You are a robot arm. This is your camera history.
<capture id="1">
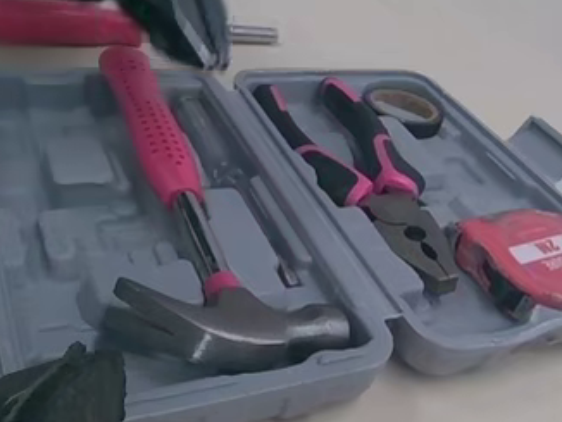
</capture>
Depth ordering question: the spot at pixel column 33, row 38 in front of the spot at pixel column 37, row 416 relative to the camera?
No.

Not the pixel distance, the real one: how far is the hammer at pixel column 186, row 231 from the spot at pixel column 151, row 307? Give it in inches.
2.0 in.

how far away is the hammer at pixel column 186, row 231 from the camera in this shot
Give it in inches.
9.7 in.

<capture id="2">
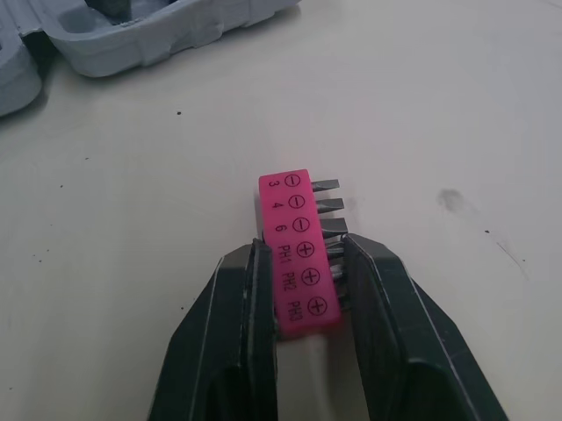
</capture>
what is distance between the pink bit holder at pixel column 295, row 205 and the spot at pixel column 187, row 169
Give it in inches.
1.7 in.

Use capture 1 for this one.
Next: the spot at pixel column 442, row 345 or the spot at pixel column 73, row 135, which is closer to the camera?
The spot at pixel column 442, row 345.

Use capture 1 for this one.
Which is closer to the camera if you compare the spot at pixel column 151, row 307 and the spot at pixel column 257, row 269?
The spot at pixel column 151, row 307.

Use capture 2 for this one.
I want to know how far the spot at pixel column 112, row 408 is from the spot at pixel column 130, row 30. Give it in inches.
5.0 in.

